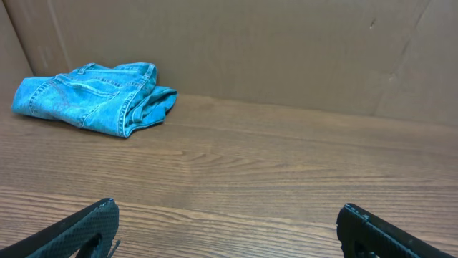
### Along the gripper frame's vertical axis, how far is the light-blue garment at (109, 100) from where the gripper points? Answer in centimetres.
The gripper should go 7.2 centimetres down.

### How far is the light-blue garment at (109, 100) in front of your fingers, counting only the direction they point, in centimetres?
Close to 34.9 centimetres.

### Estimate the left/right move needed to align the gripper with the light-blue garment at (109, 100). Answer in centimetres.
23.1 centimetres to the left, approximately.

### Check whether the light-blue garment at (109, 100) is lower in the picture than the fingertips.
No.

